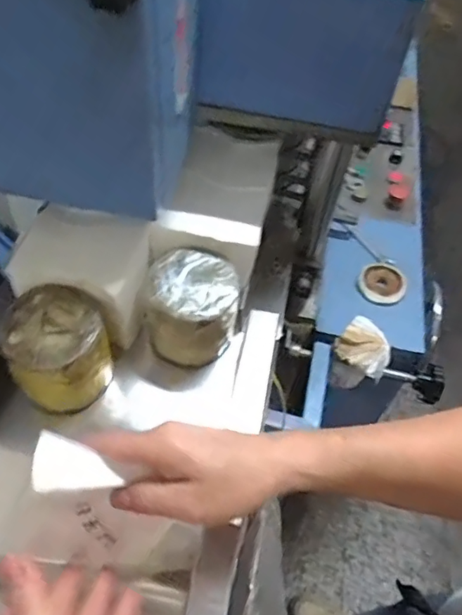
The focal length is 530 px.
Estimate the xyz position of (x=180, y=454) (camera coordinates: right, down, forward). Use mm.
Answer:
(-33, 94, 342)

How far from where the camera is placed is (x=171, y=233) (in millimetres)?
551

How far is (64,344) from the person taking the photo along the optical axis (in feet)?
1.602

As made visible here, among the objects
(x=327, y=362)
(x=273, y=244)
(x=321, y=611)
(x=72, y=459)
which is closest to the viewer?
(x=72, y=459)

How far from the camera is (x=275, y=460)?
0.357 meters

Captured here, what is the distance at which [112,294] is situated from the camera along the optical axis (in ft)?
1.666

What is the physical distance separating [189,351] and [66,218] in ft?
0.612

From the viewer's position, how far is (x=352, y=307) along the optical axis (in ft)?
2.745

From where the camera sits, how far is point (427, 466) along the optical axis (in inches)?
14.79

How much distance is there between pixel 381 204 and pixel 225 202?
0.483m

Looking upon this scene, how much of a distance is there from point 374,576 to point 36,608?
1.243 meters

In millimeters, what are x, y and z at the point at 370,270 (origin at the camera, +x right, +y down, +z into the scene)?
(232, -61, 884)

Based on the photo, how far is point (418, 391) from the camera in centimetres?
81.2

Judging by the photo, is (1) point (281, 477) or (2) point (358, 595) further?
(2) point (358, 595)

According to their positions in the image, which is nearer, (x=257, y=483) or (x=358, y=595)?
(x=257, y=483)

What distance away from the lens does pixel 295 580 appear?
1331 millimetres

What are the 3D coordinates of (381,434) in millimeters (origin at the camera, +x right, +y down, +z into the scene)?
(107, 90, 385)

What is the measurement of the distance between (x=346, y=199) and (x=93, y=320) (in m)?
0.607

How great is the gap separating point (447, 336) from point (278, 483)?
1754 mm

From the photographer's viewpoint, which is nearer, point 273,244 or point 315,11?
point 315,11

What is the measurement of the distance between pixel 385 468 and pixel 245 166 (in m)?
0.373

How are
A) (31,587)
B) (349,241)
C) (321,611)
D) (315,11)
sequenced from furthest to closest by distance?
(321,611), (349,241), (315,11), (31,587)

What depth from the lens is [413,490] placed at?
1.239ft
